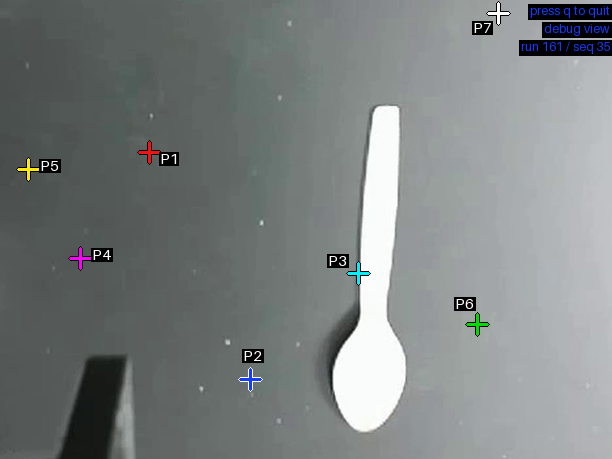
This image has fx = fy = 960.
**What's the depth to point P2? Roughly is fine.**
421 mm

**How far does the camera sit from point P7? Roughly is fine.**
388 mm

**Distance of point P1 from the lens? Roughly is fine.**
387 mm

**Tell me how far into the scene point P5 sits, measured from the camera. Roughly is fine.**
383 mm

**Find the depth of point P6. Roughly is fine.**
426 mm

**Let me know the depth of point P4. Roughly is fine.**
397 mm

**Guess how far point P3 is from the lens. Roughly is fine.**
413 mm

